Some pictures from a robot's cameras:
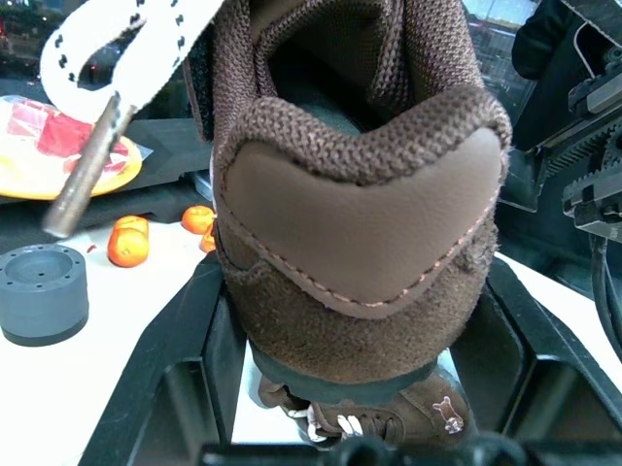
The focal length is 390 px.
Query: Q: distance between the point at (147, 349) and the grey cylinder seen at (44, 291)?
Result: 29.5 cm
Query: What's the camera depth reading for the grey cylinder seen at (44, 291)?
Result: 29.5 cm
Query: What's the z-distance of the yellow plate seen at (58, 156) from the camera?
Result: 38.9 cm
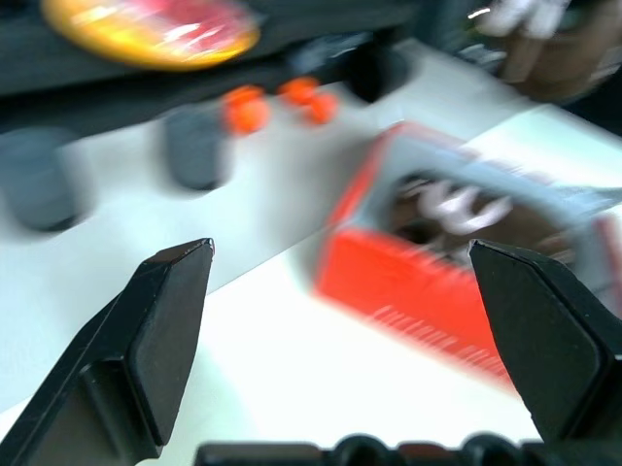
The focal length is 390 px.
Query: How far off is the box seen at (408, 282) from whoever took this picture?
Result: 25.3 cm
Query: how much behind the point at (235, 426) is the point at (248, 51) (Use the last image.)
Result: 22.5 cm
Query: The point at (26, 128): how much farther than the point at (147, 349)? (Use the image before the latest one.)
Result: 32.4 cm
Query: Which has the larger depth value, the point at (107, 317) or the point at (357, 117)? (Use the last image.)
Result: the point at (357, 117)
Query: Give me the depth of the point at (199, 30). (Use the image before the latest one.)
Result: 6.4 cm
